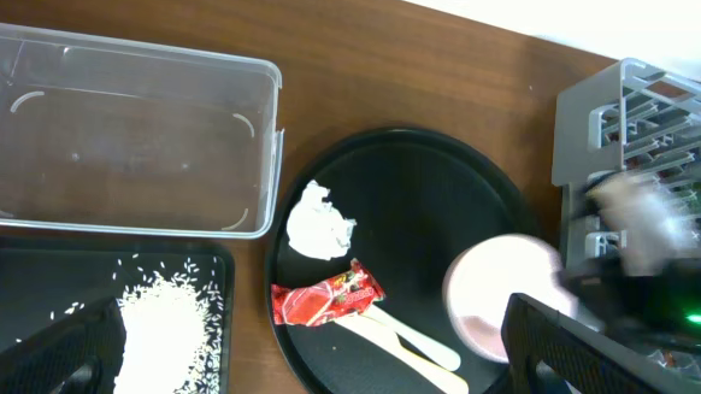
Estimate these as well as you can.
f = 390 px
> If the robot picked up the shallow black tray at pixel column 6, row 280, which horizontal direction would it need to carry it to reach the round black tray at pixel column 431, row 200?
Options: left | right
right
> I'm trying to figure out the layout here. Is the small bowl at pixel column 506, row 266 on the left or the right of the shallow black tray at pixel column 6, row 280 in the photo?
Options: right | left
right
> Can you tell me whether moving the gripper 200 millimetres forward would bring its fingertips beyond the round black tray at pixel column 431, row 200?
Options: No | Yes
No
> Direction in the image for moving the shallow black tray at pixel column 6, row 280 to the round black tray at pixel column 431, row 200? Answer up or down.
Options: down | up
up
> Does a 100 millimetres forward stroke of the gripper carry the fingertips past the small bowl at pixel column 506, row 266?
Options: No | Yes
No
